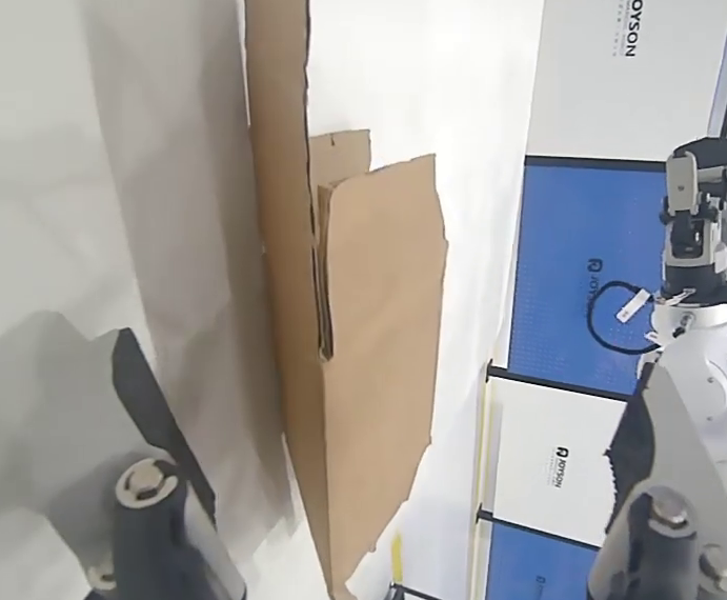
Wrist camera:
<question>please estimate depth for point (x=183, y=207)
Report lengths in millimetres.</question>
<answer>approximately 141mm</answer>
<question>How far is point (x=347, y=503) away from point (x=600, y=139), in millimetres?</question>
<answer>approximately 3036mm</answer>
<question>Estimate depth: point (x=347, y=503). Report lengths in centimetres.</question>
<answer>approximately 14.3cm</answer>
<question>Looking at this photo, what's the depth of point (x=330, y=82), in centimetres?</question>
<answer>approximately 19.9cm</answer>
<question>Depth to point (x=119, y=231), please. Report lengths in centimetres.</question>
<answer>approximately 12.4cm</answer>
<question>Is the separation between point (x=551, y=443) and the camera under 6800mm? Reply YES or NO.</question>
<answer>YES</answer>
